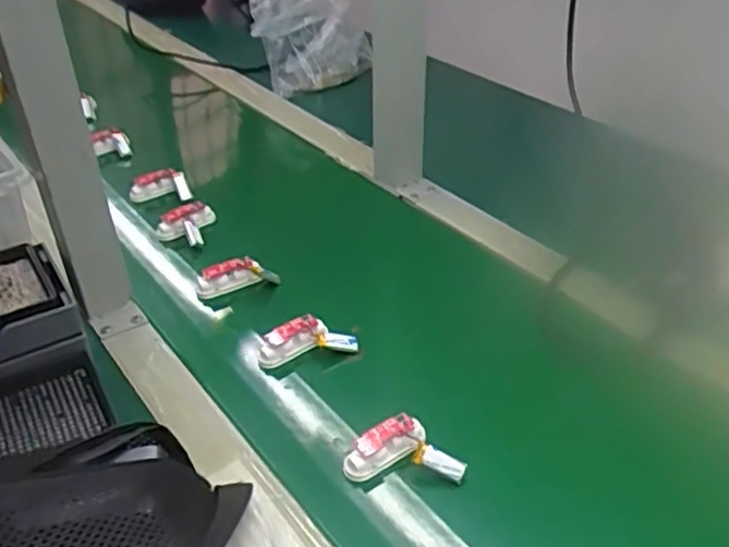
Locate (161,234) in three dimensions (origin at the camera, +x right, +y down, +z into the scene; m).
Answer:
(-0.205, -0.040, 0.712)

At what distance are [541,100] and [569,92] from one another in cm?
4.3

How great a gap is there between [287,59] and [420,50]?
1.197 ft

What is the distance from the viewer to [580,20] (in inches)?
32.70

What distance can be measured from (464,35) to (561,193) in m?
0.346

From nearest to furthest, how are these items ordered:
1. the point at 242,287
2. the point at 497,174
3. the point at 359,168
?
the point at 242,287, the point at 359,168, the point at 497,174

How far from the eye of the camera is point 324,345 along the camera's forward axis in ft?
1.825

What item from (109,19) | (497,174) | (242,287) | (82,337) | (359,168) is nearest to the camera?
(82,337)

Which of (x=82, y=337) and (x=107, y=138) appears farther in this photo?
(x=107, y=138)

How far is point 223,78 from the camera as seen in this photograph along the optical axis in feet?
3.523

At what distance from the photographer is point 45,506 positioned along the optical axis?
354 millimetres

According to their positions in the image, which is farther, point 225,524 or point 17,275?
point 17,275

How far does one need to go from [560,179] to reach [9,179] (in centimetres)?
71.6

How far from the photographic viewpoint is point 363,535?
3.603 ft

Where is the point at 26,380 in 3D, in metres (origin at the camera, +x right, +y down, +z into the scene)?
(-0.240, 0.076, 0.505)

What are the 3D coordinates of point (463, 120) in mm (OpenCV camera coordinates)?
(122, -188, 842)

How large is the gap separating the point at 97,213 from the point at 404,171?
0.506m

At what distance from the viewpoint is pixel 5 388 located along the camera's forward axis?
0.499m

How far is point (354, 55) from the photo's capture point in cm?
102.0

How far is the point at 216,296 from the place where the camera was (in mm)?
633

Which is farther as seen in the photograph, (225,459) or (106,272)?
(106,272)

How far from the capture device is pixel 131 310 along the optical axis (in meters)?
0.596

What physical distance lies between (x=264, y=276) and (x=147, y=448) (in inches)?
9.61
